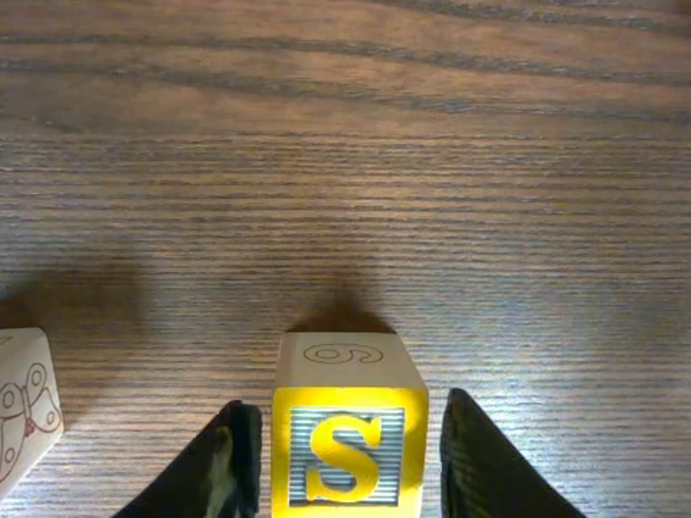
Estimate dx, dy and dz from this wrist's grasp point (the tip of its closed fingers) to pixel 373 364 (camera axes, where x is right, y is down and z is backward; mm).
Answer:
(9, -11, -5)

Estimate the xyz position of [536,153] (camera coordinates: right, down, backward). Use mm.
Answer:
(46, -26, -115)

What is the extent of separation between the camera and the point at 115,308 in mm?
114

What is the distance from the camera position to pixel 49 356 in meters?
0.115

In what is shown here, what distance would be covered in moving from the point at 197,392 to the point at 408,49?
9.9cm

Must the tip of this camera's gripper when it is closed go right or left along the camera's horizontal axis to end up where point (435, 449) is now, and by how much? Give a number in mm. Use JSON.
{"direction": "right", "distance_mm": 28}

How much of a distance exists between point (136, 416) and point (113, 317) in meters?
0.027

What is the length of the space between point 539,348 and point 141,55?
0.398ft

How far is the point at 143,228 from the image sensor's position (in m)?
0.111

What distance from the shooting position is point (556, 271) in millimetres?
121

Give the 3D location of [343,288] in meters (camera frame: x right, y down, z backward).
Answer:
(-0.001, 0.007, -0.117)

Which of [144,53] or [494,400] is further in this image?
[494,400]

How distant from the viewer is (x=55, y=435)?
4.54 inches

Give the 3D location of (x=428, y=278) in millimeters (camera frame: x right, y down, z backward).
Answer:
(21, 5, -118)

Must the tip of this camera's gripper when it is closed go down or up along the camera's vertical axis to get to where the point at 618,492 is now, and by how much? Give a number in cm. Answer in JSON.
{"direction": "down", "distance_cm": 3.3}

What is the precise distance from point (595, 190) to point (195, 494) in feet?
0.363

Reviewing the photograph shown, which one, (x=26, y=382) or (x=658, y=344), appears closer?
(x=26, y=382)

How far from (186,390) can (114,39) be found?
8.6cm

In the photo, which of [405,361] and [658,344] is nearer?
[405,361]

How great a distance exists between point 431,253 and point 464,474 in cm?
5.4

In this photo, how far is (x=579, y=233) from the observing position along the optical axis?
11.9cm

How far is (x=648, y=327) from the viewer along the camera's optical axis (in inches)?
4.93

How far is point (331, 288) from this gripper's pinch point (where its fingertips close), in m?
0.035

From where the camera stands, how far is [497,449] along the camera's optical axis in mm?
74

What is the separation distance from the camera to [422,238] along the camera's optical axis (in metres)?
0.117
